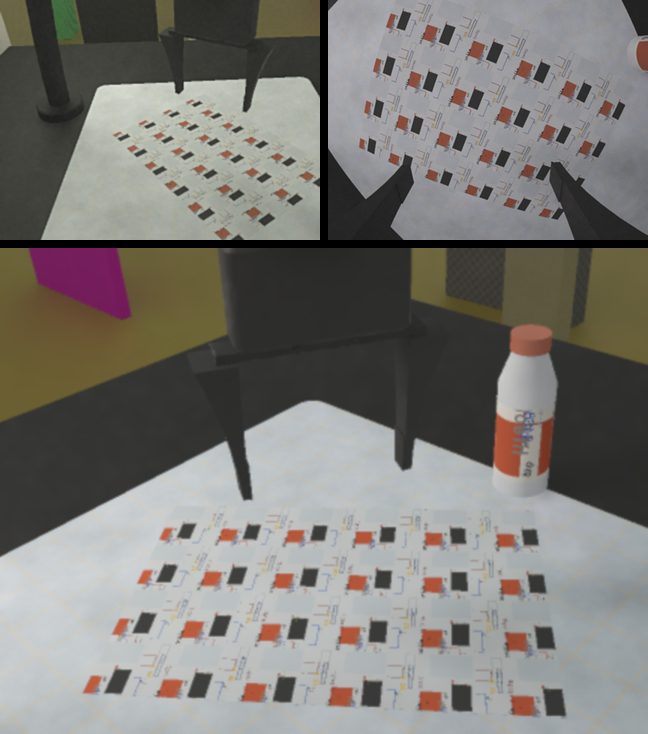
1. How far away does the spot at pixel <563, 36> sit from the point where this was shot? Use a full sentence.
The estimated depth of the spot at pixel <563, 36> from the camera is 21.0 cm.
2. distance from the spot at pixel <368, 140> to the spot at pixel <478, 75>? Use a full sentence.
As the crow flies, the spot at pixel <368, 140> to the spot at pixel <478, 75> is 16.8 cm.
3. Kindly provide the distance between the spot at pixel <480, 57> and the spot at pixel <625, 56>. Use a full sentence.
The direct distance between the spot at pixel <480, 57> and the spot at pixel <625, 56> works out to 17.0 cm.
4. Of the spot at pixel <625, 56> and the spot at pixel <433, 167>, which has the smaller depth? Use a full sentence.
Of the two, the spot at pixel <625, 56> and the spot at pixel <433, 167>, the one nearest the camera is the spot at pixel <625, 56>.
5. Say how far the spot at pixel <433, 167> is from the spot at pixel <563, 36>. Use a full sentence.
The direct distance between the spot at pixel <433, 167> and the spot at pixel <563, 36> works out to 21.6 cm.
